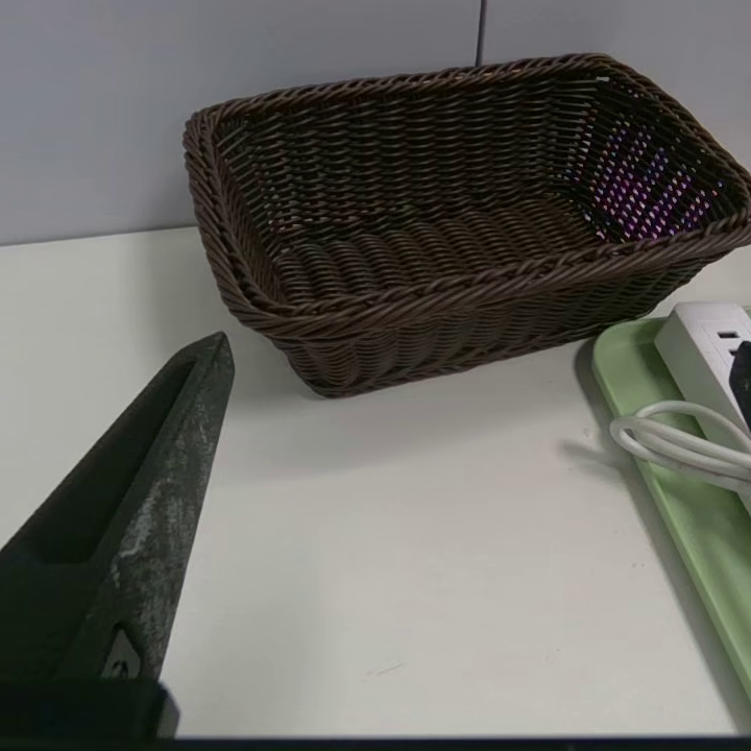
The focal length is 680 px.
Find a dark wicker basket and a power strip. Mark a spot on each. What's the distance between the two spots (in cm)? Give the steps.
Dark wicker basket: at (454, 215), depth ≈ 49.0 cm
Power strip: at (708, 326), depth ≈ 38.6 cm
Gap in the image plane ≈ 16.8 cm
Depth gap = 49.0 - 38.6 = 10.4 cm
Total distance = √(gap in the image plane² + depth gap²) = √(16.8² + 10.4²) = 19.8 cm
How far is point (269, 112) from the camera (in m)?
0.406
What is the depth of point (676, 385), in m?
0.403
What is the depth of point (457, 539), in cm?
33.5
